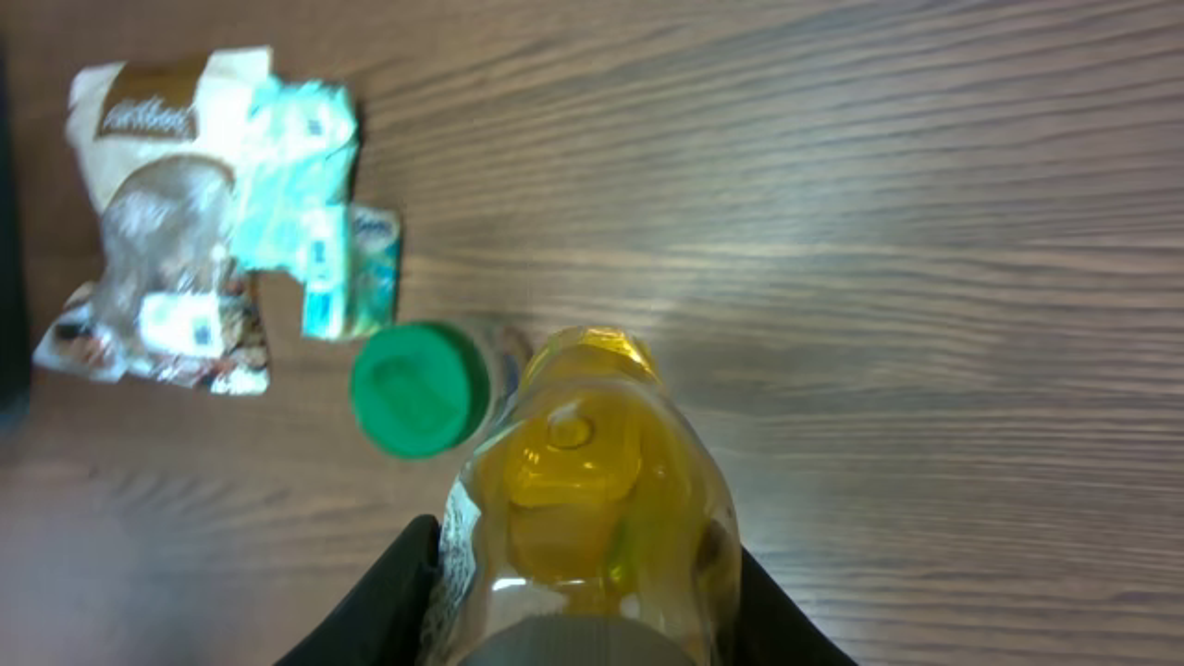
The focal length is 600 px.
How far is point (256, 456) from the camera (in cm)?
41.7
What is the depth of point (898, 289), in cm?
30.0
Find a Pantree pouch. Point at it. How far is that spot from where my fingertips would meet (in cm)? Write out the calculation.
Where the fingertips would meet: at (585, 550), depth ~ 9.5 cm
Pantree pouch: at (161, 324), depth ~ 39.0 cm
Ahead = object depth - fingertip depth = 39.0 - 9.5 = 29.5 cm
Right of the fingertips ~ -27.9 cm
Down from the fingertips ~ -3.8 cm
Total distance = sqrt(ahead**2 + right**2 + down**2) = sqrt(29.5**2 + (-27.9)**2 + (-3.8)**2) = 40.8 cm
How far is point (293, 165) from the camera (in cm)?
36.7
